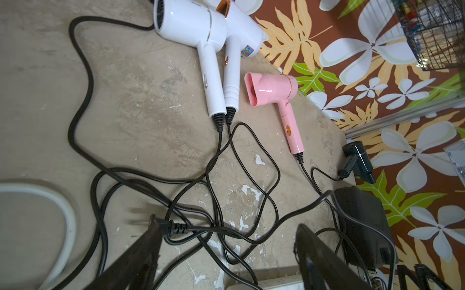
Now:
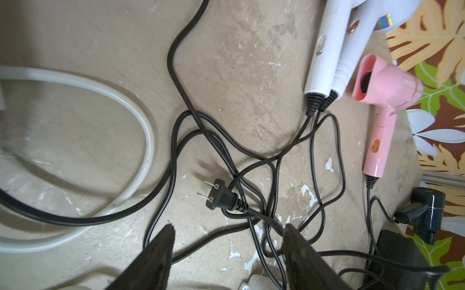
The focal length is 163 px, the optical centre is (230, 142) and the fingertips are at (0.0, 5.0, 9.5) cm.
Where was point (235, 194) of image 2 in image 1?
[170, 220]
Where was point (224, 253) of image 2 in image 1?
[187, 282]
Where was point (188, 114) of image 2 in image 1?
[102, 174]
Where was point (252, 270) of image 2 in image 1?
[225, 284]
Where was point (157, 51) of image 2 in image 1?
[56, 136]
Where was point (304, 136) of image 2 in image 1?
[222, 148]
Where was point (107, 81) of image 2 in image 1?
[8, 179]
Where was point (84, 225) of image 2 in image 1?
out of view
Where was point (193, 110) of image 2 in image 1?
[106, 170]
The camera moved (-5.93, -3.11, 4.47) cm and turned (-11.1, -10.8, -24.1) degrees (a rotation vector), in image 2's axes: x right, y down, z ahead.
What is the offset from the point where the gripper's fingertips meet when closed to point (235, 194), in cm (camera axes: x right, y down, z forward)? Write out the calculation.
In image 1: (170, 220)
Lens distortion: small
With the camera's turn undone = (170, 220) rotated by (11.1, 10.8, 24.1) degrees = (187, 160)
Disparity in x = 187 - 235 = -48 px
Pixels from centre = 187 - 230 = -43 px
Depth = (focal length * move right - pixels from centre * move ahead) / disparity = (163 * (-5.93) - (-43) * 4.47) / (-48) = (-966.59 - (-192.21)) / (-48) = -774.38 / (-48) = 16.1 cm
Right of the camera ≈ 0.4 cm
Down from the camera ≈ 4.8 cm
Offset = (right, down, depth) - fingertips = (0.4, 4.8, 16.1) - (0.0, 5.0, 9.5) = (0.4, -0.2, 6.6) cm
If I closed now, would that point be between the fingertips? no
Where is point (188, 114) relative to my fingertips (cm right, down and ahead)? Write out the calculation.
In image 1: (102, 174)
Lens distortion: small
With the camera's turn undone = (102, 174) rotated by (11.1, 10.8, 24.1) degrees = (149, 98)
Disparity in x = 149 - 188 = -39 px
Pixels from centre = 149 - 230 = -81 px
Depth = (focal length * move right - pixels from centre * move ahead) / disparity = (163 * (-5.93) - (-81) * 4.47) / (-39) = (-966.59 - (-362.07)) / (-39) = -604.52 / (-39) = 15.5 cm
Right of the camera ≈ -4.1 cm
Down from the camera ≈ -2.5 cm
Offset = (right, down, depth) - fingertips = (-4.1, -2.5, 15.5) - (0.0, 5.0, 9.5) = (-4.1, -7.5, 6.0) cm
If I closed now, would that point be between the fingertips? no
